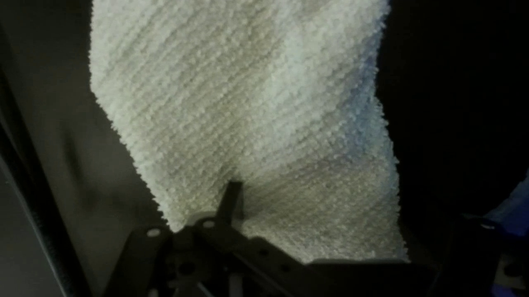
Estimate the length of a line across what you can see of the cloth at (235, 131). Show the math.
Real span ≈ 12.1 cm
Edge pixels: (117, 131), (387, 131)
Span in the image = 387 - 117 = 270 px
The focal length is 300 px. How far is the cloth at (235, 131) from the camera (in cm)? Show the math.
Distance from the camera = focal length * real span / span in the image = 300 * 12.1 / 270 = 13.4 cm
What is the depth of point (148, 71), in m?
0.126
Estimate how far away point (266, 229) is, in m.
0.153
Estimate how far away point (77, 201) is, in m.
0.167
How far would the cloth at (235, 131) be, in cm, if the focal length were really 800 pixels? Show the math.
Distance from the camera = focal length * real span / span in the image = 800 * 12.1 / 270 = 35.9 cm
